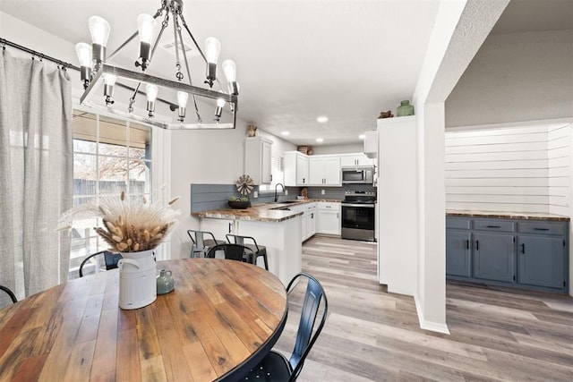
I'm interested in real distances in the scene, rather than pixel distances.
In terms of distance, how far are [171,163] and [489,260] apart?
405cm

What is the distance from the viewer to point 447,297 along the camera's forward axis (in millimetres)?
2711

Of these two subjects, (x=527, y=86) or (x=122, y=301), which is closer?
(x=122, y=301)

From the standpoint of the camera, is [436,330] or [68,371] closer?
[68,371]

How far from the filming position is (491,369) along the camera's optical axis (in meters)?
1.64

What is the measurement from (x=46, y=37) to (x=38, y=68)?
0.34 metres

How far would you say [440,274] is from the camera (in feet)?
6.91

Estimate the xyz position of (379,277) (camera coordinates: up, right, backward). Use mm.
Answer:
(-1066, 1137, -2955)

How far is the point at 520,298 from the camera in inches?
105

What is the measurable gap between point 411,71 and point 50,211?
3333mm

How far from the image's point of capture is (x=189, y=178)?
314 centimetres

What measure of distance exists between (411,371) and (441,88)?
205 cm

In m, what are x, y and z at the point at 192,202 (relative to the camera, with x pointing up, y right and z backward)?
(-0.15, -1.25, -3.18)

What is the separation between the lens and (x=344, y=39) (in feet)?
6.28

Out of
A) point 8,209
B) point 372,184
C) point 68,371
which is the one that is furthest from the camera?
point 372,184

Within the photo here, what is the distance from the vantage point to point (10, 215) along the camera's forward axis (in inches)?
60.9

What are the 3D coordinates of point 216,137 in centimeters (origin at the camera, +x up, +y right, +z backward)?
(80, -104, -357)

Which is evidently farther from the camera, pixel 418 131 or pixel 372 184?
pixel 372 184

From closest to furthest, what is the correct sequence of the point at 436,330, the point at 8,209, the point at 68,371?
the point at 68,371 < the point at 8,209 < the point at 436,330

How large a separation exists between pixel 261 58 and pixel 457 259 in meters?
3.33

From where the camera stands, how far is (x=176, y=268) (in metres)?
1.57

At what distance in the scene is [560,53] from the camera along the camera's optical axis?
2.33m

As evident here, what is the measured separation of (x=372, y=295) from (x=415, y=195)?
125 centimetres
